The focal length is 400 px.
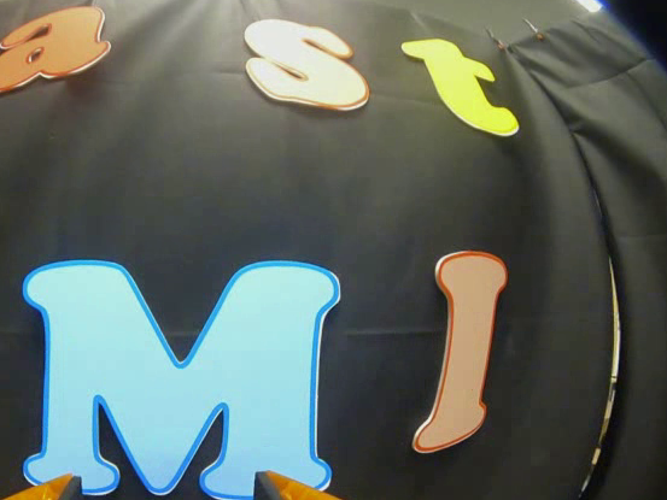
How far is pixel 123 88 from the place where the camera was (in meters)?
0.398

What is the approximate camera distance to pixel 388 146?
1.632 ft

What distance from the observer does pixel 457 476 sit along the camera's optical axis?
18.55 inches

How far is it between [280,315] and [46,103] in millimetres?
413

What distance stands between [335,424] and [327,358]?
0.086 meters

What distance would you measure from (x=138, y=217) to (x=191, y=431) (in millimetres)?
254

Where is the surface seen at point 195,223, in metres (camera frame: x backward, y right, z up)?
(-0.377, -0.138, 0.033)

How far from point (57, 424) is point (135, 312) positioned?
0.514 feet

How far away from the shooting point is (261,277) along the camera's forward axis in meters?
0.380

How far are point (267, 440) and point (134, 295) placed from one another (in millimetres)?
213

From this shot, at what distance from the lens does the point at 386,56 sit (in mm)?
572

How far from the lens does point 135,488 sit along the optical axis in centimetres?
27.9

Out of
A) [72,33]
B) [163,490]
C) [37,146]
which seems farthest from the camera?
[72,33]

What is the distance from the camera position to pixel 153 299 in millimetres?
338

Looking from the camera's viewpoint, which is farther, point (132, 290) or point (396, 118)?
point (396, 118)

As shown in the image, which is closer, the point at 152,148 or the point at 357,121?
the point at 152,148

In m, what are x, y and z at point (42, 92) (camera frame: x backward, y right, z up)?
(-0.361, -0.336, 0.261)

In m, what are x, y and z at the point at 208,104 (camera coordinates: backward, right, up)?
(-0.427, -0.132, 0.207)

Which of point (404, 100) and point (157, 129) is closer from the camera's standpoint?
point (157, 129)

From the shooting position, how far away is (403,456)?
0.426 metres

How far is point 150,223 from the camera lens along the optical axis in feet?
1.179

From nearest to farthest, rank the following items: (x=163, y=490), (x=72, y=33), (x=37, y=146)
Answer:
(x=163, y=490) < (x=37, y=146) < (x=72, y=33)

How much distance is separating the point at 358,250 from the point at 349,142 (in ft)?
0.510
